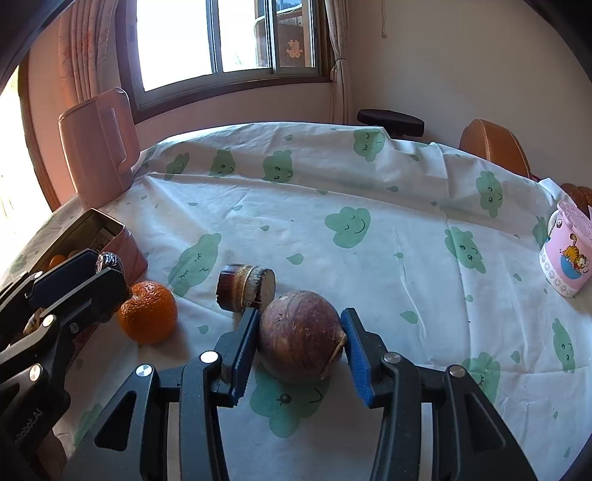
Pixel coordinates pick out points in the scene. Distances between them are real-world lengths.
Operator: Kindly provide the distance between the spot at pixel [309, 219] and the spot at pixel [195, 371]. Tell me briefly.
Robot: I'd say 18.3 cm.
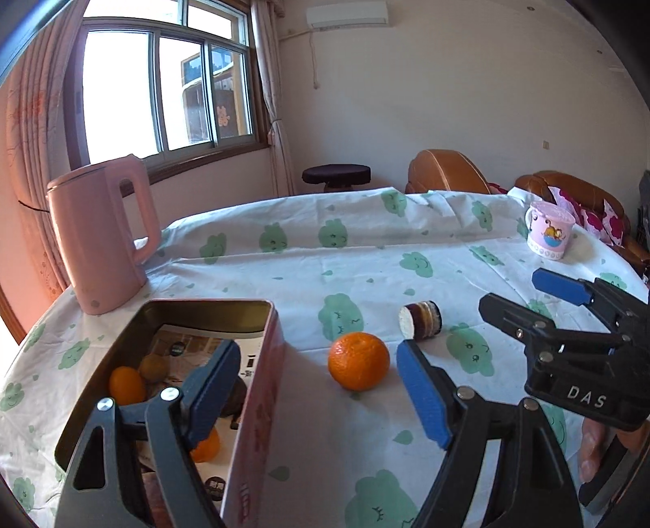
Operator: Kindly provide the distance between the spot at pixel [267, 73] and the spot at pixel [138, 397]. Tell me briefly.
Robot: I'd say 239.9 cm.
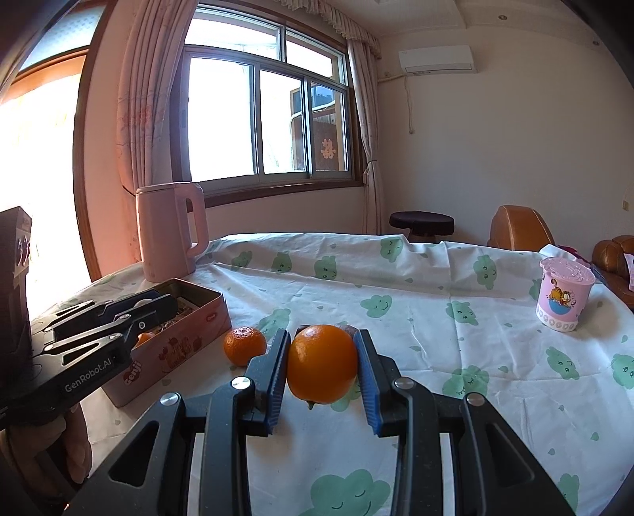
Operator: Kindly provide the distance between the spot at pixel [344, 373] and the spot at pixel [419, 428]. Tell me briefly.
Robot: I'd say 4.7 cm.
